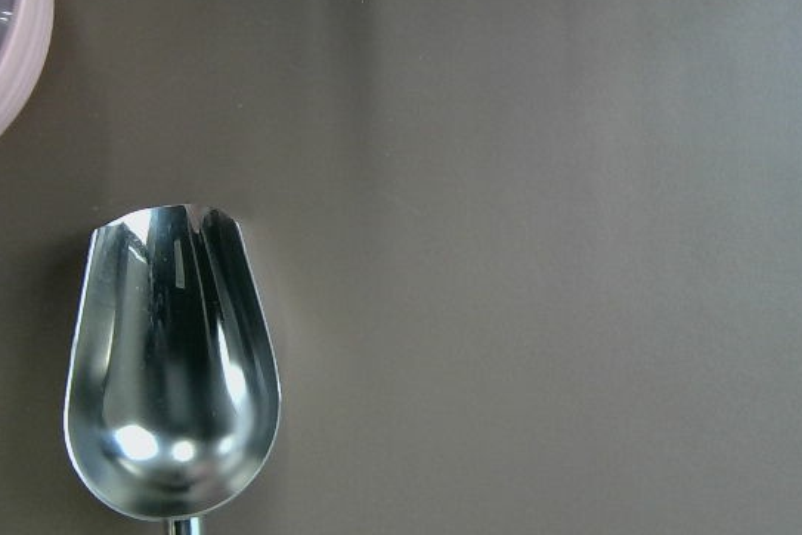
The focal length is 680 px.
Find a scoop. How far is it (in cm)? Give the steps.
Location: (175, 392)
Opposite edges: (67, 395), (276, 424)
Size in the image = √((276 - 67)² + (424 - 395)²) = 211 px
Physical size ≈ 9.6 cm
Distance from the camera = focal length × physical size / size in the image = 680 × 9.6 / 211 = 30.9 cm
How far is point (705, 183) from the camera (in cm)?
36.6
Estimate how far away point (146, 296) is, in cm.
32.7
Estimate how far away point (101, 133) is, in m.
0.344
